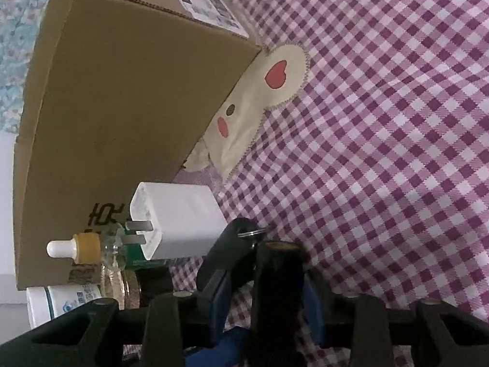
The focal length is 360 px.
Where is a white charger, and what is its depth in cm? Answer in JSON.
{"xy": [186, 217], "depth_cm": 20.2}
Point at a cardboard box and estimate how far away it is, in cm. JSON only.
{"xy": [140, 51], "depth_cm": 16.7}
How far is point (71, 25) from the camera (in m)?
0.136
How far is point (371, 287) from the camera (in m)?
0.142
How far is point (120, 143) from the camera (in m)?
0.211
